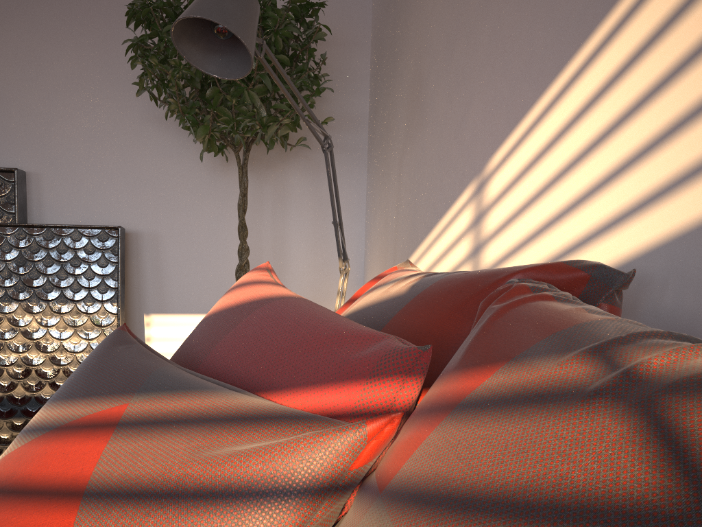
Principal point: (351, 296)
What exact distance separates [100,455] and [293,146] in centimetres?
214

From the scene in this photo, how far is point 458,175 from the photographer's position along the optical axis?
1531mm

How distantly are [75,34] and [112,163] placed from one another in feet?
1.80

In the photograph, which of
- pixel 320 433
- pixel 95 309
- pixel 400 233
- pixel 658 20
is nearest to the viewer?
pixel 320 433

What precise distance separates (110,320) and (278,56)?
127 centimetres

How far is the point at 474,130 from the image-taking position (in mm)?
1421

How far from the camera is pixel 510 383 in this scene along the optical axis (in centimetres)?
46

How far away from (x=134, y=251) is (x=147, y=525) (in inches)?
94.3

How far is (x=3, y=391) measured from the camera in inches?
98.0

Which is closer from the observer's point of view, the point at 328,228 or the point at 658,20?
the point at 658,20

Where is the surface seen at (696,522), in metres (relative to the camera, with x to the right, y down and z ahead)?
(0.15, 0.10, 0.27)

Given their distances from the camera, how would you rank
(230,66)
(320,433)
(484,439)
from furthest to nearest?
(230,66)
(320,433)
(484,439)

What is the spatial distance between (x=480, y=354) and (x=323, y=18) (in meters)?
2.54

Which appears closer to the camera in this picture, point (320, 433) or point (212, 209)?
point (320, 433)

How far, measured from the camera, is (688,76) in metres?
0.71

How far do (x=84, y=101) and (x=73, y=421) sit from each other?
231cm

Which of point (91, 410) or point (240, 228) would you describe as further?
point (240, 228)

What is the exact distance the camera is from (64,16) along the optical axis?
2565mm

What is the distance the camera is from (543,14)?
108 centimetres

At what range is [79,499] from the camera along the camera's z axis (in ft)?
1.85

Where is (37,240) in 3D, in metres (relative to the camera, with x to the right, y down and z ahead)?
(-1.29, -0.23, 2.51)

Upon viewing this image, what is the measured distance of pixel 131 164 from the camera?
8.79ft

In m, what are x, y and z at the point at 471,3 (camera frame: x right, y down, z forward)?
(0.29, -0.70, 1.45)
